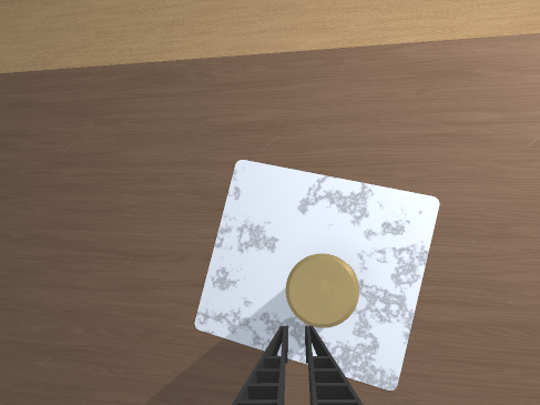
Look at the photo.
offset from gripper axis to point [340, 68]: Right: 6.0cm, up: 19.0cm
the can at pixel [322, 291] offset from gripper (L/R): Right: 2.3cm
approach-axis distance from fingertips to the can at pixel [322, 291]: 11.4cm
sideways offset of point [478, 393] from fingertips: Right: 20.6cm
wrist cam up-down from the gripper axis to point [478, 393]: Down: 17.5cm
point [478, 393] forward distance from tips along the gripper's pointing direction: 15.4cm
